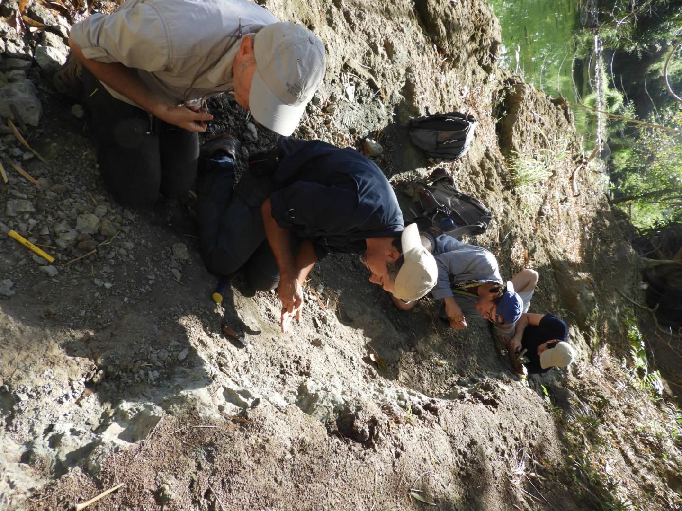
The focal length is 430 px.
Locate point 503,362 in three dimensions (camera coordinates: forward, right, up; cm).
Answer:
(435, 165, -109)

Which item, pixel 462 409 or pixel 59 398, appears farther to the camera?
pixel 462 409

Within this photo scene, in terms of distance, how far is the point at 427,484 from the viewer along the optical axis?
2.32 meters

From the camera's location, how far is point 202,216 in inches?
103

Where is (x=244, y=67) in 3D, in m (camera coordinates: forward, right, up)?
(1.87, -0.42, 0.82)

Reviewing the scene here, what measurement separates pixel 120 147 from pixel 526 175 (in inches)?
207

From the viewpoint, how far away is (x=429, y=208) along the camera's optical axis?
407 cm

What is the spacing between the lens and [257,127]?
10.7ft

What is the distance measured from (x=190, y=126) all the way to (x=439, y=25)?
4182 mm

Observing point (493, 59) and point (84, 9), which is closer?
point (84, 9)

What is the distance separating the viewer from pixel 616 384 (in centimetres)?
538

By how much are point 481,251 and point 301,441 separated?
98.1 inches

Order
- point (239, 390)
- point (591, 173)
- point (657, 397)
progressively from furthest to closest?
point (591, 173), point (657, 397), point (239, 390)

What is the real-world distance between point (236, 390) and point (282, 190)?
105 centimetres

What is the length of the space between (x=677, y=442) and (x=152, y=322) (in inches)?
235

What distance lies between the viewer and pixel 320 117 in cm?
371

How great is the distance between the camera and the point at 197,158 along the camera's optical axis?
2.53 meters

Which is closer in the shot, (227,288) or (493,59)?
(227,288)

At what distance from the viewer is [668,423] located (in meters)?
5.26

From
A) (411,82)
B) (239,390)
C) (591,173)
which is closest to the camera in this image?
(239,390)

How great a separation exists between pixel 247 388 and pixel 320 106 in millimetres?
2508

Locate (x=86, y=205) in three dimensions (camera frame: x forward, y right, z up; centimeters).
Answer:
(226, -135, 27)

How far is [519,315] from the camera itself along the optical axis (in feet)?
12.5
